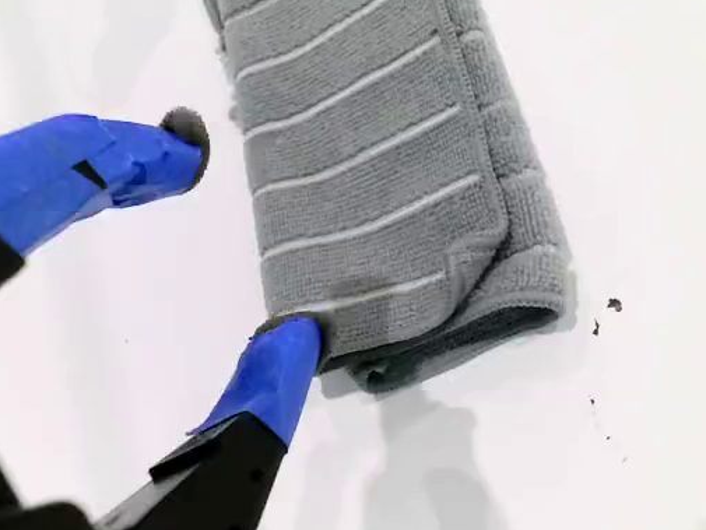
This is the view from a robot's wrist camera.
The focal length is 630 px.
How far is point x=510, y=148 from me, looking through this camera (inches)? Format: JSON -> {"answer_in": 7.0}
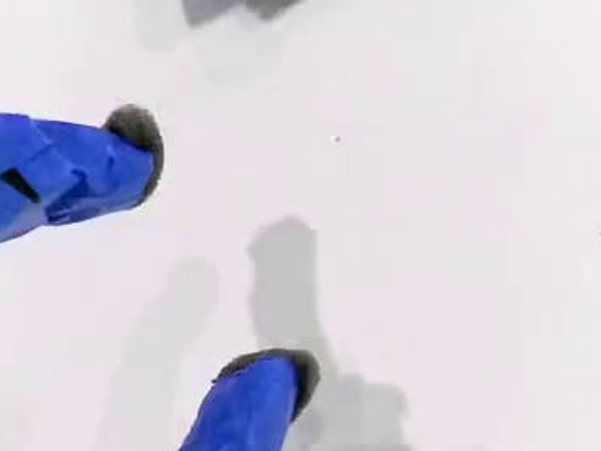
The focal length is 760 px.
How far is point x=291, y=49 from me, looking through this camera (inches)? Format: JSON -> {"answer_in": 7.2}
